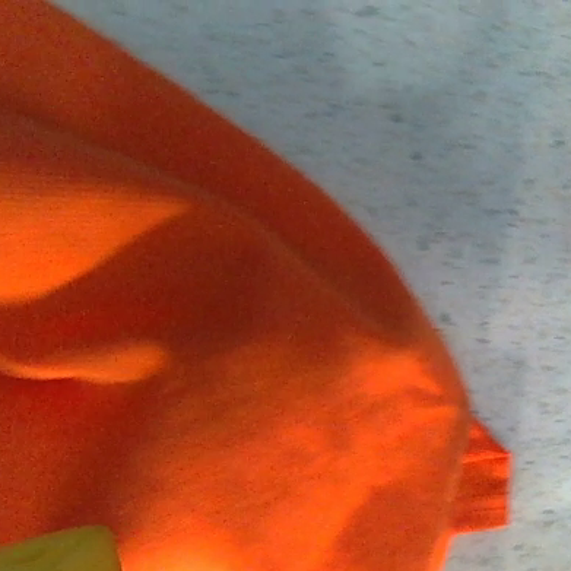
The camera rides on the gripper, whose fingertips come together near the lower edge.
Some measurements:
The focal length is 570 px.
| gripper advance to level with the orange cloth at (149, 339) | 6 centimeters |
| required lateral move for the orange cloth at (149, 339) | left |
